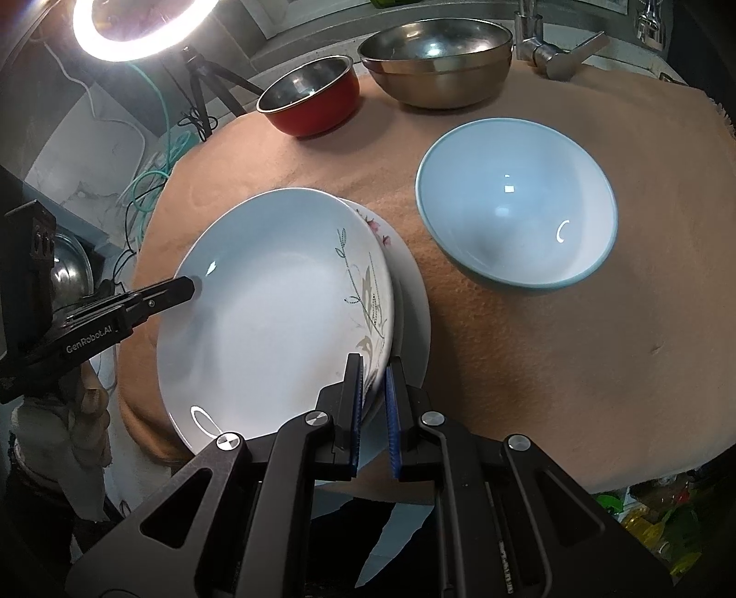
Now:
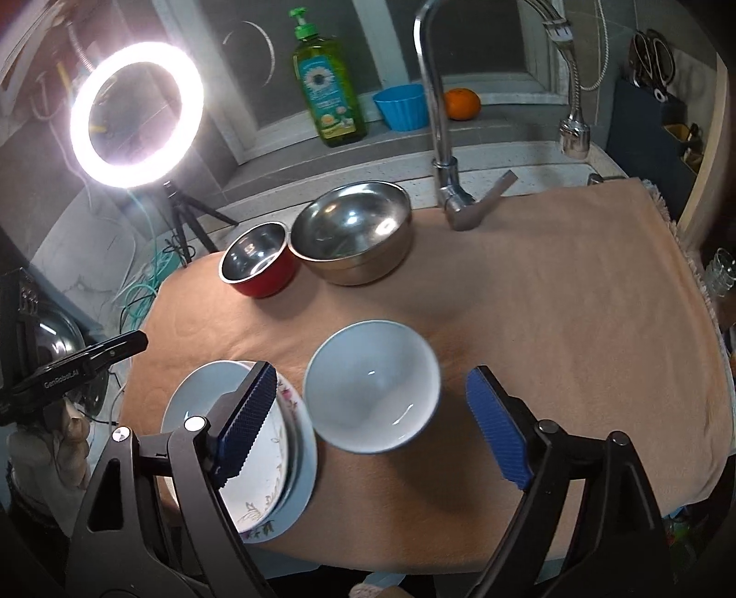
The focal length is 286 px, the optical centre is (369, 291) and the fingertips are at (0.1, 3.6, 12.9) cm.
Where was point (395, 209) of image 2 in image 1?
[488, 35]
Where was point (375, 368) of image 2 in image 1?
[512, 182]
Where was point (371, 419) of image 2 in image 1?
[513, 247]
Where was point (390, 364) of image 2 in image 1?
[531, 178]
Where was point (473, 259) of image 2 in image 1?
[575, 103]
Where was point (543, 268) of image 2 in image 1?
[643, 130]
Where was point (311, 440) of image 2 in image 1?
[419, 290]
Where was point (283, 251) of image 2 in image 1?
[346, 75]
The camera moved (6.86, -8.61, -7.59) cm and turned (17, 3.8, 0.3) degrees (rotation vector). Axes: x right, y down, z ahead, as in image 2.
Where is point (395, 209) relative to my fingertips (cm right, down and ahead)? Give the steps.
In image 1: (488, 35)
Lens distortion: too large to triangulate
Estimated depth ~ 32.2 cm
Right of the camera ~ 3.1 cm
Down from the camera ~ -9.5 cm
From the fingertips = (right, down, depth) - fingertips = (3.1, -9.5, 32.2) - (0.1, 3.6, 12.9) = (3.0, -13.1, 19.3) cm
Between the fingers? no
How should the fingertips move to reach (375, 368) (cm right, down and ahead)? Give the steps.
In image 1: (512, 182)
Lens distortion: too large to triangulate
Estimated depth ~ 24.7 cm
Right of the camera ~ 0.6 cm
Down from the camera ~ 6.8 cm
From the fingertips = (right, down, depth) - fingertips = (0.6, 6.8, 24.7) - (0.1, 3.6, 12.9) = (0.5, 3.2, 11.8) cm
Between the fingers? no
